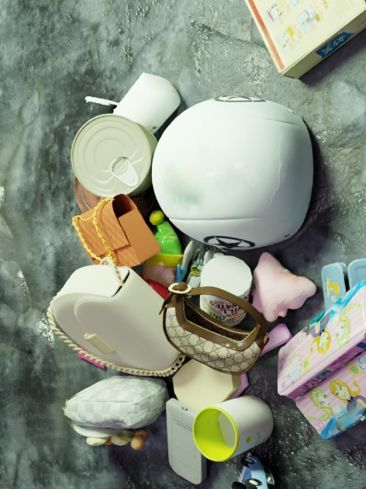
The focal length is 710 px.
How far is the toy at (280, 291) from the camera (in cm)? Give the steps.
Edge pixels: (259, 259), (313, 295)
Actual size ~ 9.8 cm
Size in the image = sqrt((313 - 259)**2 + (295 - 259)**2) = 65 px
Distance = focal length * actual size / size in the image = 710 * 9.8 / 65 = 107.0 cm
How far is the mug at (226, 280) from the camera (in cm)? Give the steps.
Edge pixels: (225, 254), (225, 325)
Actual size ~ 10.8 cm
Size in the image = 325 - 254 = 71 px
Distance = focal length * actual size / size in the image = 710 * 10.8 / 71 = 108.0 cm
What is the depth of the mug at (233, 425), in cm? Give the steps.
Edge pixels: (195, 443), (270, 409)
Actual size ~ 12.7 cm
Size in the image = sqrt((270 - 195)**2 + (443 - 409)**2) = 82 px
Distance = focal length * actual size / size in the image = 710 * 12.7 / 82 = 110.0 cm
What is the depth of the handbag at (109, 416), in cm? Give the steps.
Edge pixels: (62, 409), (164, 409)
Actual size ~ 17.6 cm
Size in the image = 164 - 62 = 102 px
Distance = focal length * actual size / size in the image = 710 * 17.6 / 102 = 122.5 cm
